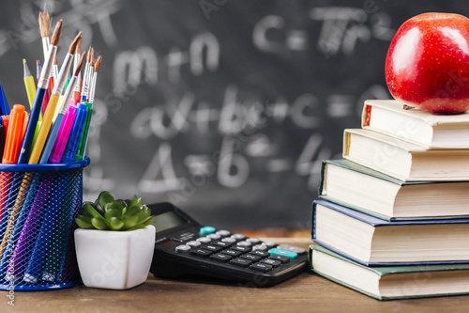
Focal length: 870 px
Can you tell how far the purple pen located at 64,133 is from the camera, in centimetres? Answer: 69.5 cm
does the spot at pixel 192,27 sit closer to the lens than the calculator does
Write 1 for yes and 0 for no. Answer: 0
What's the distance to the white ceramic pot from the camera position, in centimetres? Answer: 70.0 cm
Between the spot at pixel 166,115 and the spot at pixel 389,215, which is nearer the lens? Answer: the spot at pixel 389,215
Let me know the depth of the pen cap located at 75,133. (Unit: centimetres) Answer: 70.0 cm
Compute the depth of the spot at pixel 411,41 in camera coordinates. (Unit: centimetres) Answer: 72.6 cm
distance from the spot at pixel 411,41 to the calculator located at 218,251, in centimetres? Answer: 24.2 cm
